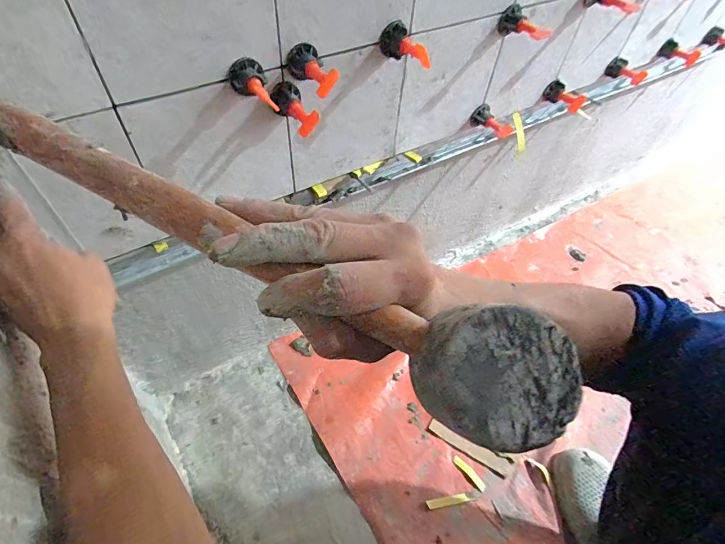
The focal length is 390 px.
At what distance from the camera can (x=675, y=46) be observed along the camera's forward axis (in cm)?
74.1

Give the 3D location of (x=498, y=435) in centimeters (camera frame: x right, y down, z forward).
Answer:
(5.0, 6.0, 14.6)

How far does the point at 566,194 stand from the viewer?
3.414ft

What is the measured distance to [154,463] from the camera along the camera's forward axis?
265 millimetres

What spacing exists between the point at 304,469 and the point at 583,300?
0.51 meters

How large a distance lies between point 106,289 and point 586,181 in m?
1.13

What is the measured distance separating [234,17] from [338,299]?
0.28 meters

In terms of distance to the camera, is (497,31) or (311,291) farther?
(497,31)

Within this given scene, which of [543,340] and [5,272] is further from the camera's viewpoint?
[5,272]

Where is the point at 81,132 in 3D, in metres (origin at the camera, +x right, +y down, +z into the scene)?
(-0.227, -0.113, 0.301)

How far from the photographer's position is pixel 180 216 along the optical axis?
195 millimetres

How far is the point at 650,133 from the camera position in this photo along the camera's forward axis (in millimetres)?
1034

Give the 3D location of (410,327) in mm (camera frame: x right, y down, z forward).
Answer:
(23, 26, 186)

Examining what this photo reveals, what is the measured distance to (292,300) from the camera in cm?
17.7

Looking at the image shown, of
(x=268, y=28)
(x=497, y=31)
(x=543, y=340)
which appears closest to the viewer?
(x=543, y=340)

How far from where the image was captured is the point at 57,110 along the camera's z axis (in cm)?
28.4

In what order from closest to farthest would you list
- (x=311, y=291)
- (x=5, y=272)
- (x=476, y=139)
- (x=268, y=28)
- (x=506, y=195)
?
(x=311, y=291) < (x=5, y=272) < (x=268, y=28) < (x=476, y=139) < (x=506, y=195)

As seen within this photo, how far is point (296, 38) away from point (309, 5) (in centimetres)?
2.8

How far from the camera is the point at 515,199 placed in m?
0.91

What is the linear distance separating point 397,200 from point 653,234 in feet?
2.54

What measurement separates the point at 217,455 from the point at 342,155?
0.52 meters

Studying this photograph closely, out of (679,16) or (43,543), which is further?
(679,16)

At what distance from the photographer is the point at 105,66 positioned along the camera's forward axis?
0.29 meters
